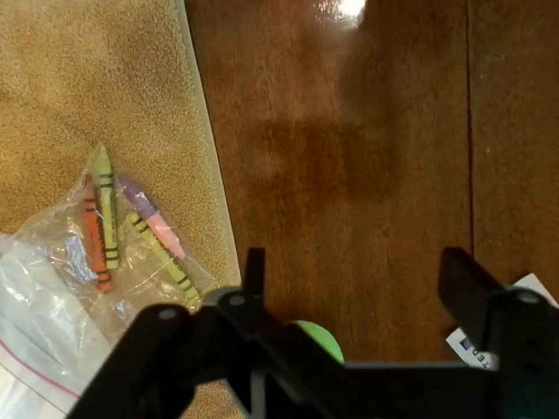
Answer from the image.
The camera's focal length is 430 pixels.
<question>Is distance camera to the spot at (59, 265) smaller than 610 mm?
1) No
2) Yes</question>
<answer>2</answer>
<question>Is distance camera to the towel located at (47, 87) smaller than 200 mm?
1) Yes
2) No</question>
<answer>2</answer>
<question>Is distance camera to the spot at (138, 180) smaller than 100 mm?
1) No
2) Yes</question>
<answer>1</answer>
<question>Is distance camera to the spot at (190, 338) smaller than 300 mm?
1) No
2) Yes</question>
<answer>2</answer>
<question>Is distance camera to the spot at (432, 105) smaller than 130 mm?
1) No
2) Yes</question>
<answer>1</answer>
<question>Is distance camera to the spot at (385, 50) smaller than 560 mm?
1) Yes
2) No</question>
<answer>1</answer>
